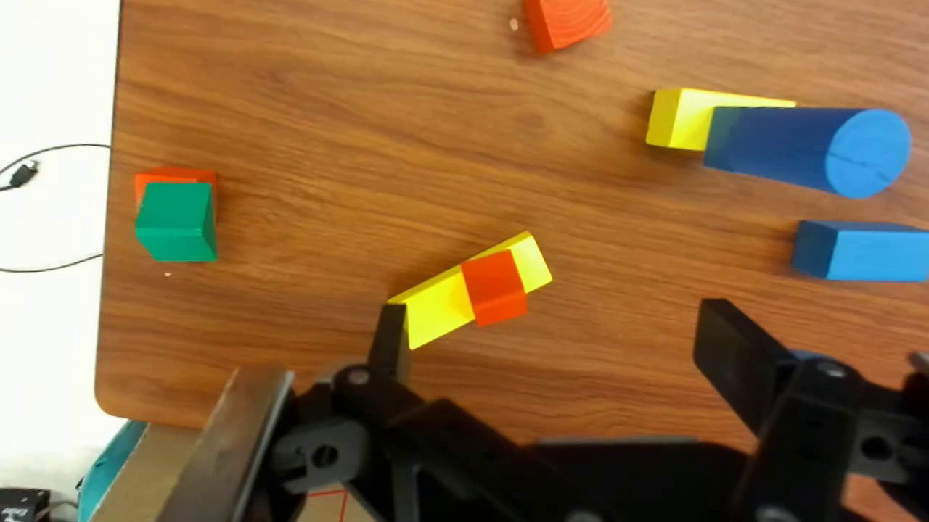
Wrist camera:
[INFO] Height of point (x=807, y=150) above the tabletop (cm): 11.2
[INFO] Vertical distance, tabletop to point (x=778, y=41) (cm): 0.0
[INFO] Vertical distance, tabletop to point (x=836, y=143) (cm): 12.1
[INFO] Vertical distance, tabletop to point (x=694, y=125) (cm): 3.0
